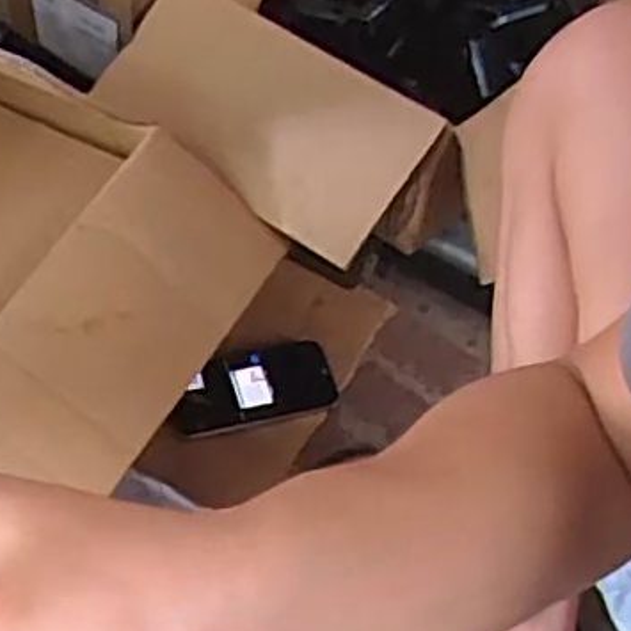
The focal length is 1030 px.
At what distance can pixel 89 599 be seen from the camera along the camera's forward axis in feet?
0.786

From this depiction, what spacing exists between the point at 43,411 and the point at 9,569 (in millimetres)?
471

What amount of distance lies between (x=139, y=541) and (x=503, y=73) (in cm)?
76.7

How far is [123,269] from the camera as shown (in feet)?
2.422

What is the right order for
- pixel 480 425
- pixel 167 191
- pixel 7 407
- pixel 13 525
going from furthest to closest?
1. pixel 167 191
2. pixel 7 407
3. pixel 480 425
4. pixel 13 525

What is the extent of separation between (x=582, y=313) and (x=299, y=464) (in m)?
0.366

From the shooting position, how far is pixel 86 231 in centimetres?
73.4

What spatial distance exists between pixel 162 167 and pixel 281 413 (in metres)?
0.240

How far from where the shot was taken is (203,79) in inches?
31.97

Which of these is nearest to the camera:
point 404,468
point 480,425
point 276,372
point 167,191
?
point 404,468

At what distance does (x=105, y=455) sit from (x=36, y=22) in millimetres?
497

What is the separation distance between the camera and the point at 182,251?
0.753 m

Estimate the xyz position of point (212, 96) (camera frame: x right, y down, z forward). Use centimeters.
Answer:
(-8.0, -16.9, 80.7)

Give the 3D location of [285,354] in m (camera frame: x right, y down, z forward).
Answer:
(-0.027, 0.035, 0.912)

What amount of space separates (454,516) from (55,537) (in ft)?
0.465

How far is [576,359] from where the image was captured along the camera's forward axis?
436mm

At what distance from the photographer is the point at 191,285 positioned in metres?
0.749

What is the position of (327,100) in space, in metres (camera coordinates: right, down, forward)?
(0.009, -0.167, 0.819)

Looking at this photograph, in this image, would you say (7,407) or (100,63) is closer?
(7,407)

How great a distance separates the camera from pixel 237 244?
764mm

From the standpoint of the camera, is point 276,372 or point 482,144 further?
point 276,372

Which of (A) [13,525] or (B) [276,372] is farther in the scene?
(B) [276,372]

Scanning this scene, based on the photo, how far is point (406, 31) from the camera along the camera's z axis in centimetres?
93.9
